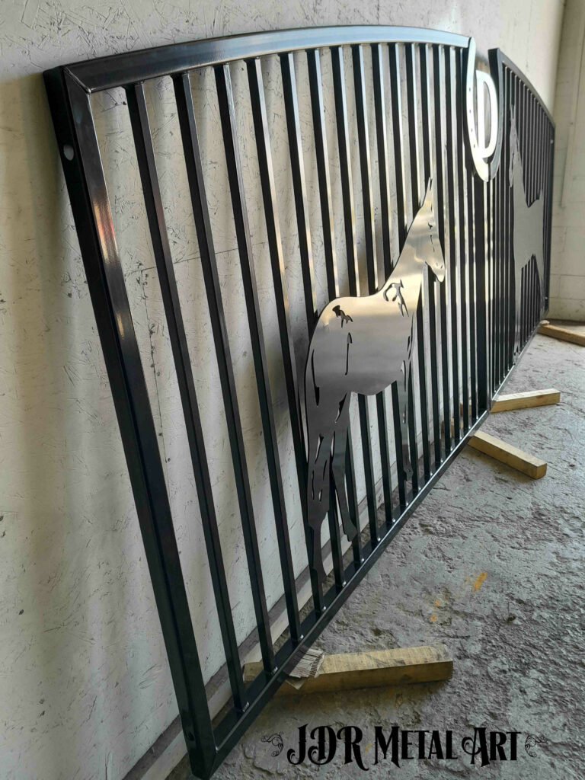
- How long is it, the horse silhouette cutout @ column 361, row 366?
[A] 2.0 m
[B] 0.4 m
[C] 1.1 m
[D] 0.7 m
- [C] 1.1 m
